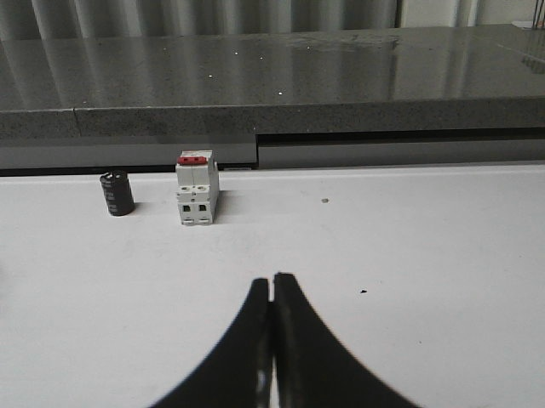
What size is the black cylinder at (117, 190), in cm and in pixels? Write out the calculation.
True size ≈ 5.1 cm
Opposite edges: (112, 171), (123, 214)
Apparent size = √((123 − 112)² + (214 − 171)²) = 44 px
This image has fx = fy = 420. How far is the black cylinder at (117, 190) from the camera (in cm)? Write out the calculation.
Depth = focal length × true size ÷ apparent size = 420 × 5.1 ÷ 44 = 48.7 cm
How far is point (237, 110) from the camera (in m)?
0.538
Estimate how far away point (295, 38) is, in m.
0.987
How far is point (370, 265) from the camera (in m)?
0.398
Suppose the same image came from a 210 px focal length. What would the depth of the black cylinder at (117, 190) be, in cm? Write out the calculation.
Depth = focal length × true size ÷ apparent size = 210 × 5.1 ÷ 44 = 24.3 cm
